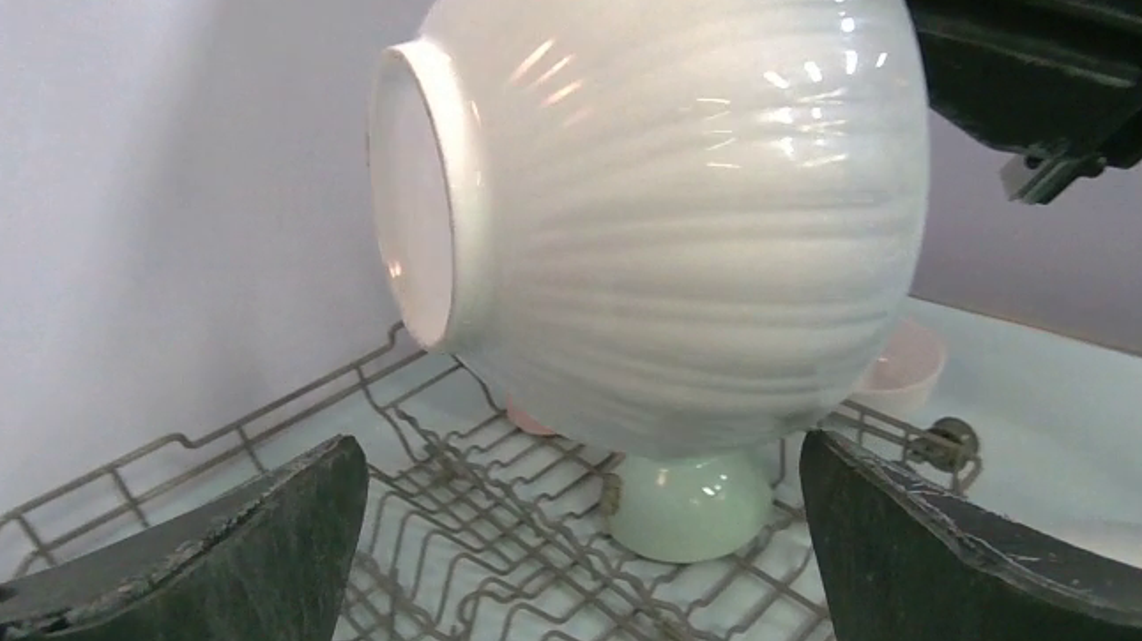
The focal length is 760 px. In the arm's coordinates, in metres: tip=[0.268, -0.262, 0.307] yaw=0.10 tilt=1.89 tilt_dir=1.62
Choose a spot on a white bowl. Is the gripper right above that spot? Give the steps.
White bowl: at (647, 106)
Spot straight below the gripper: (576, 446)
Error right in the picture ≈ 0.020 m
Error up in the picture ≈ -0.010 m, after correcting for the viewing angle (in raw pixels, the point is above the landing spot)
Picture right, in the arm's axes = (cos(yaw), sin(yaw)) = (cos(0.10), sin(0.10)) = (0.995, 0.100)
Picture up, in the arm's axes = (-sin(yaw), cos(yaw)) = (-0.100, 0.995)
Move = error right × picture right + error up × picture up = 0.020 × (0.995, 0.100) + (-0.010) × (-0.100, 0.995) = (0.021, -0.008) m
Target = tip + move = (0.268, -0.262) + (0.021, -0.008) = (0.289, -0.270) m
Distance to move = √(0.021² + (-0.008)²) = 0.022 m
Lined up (within 0.02 m)? 0.022 ≥ 0.02, so no
